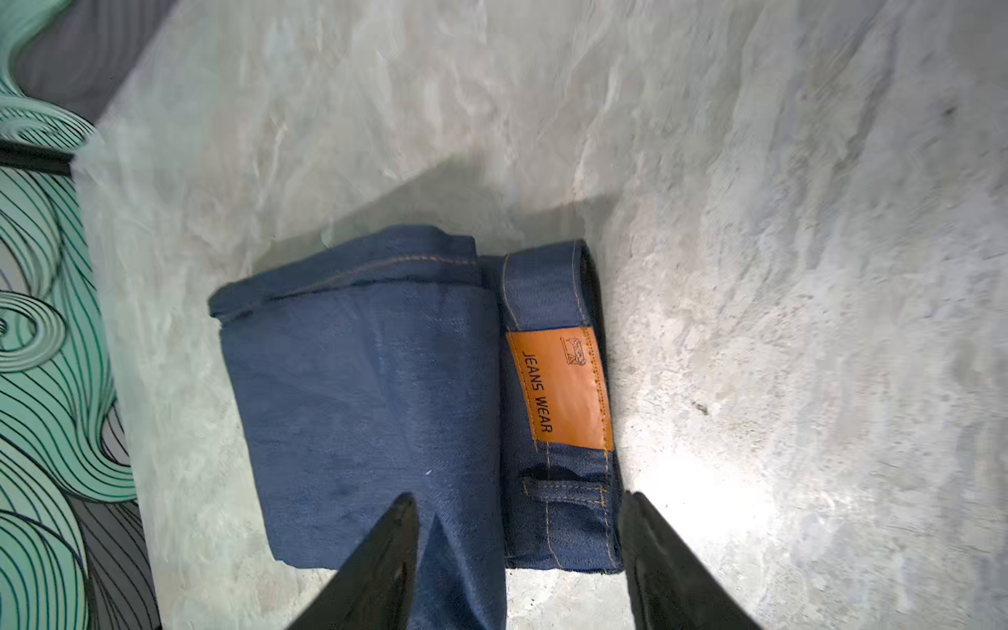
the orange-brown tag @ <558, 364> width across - 5 centimeters
